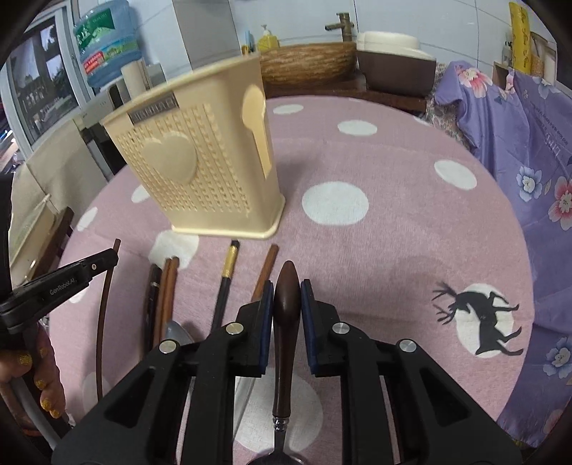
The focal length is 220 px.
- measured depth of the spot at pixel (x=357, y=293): 0.160 m
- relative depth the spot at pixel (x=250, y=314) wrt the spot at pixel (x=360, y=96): -0.415 m
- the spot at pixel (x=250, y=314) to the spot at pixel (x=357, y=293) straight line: 0.100 m
